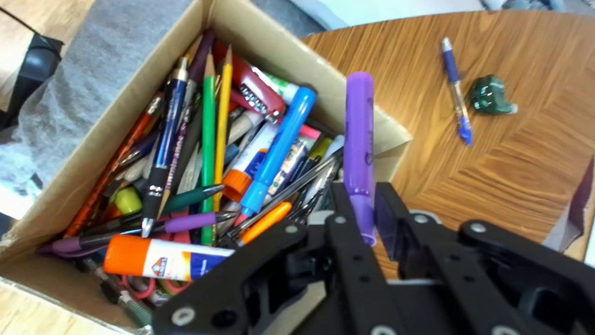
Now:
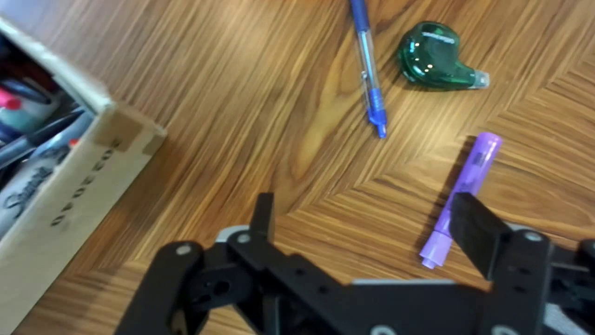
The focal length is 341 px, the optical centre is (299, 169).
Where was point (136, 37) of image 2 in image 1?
hidden
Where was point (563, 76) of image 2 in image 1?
[550, 104]
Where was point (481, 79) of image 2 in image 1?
[514, 108]
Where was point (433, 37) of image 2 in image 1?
[494, 85]
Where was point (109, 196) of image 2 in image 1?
hidden
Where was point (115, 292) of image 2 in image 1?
hidden
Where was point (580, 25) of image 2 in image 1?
[558, 73]
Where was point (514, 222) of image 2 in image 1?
[528, 194]
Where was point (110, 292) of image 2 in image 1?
hidden
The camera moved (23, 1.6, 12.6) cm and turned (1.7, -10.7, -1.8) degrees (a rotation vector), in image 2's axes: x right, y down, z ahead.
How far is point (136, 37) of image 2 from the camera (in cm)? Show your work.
In image 1: hidden, so can't triangulate
Depth ≈ 24.8 cm
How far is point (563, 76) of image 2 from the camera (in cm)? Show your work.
In image 1: (550, 104)
Lens distortion: small
Corrected for the turn = (550, 104) rotated by (-1.7, 10.7, 1.8) degrees = (666, 114)
Parallax in x = 666 − 563 = 103 px
Pixels from centre = 666 − 299 = 367 px
Depth = (focal length × move right − pixels from centre × move ahead) / parallax = (341 × 23 − 367 × 12.6) / 103 = (7843 − 4624.2) / 103 = 3218.8 / 103 = 31.3 cm
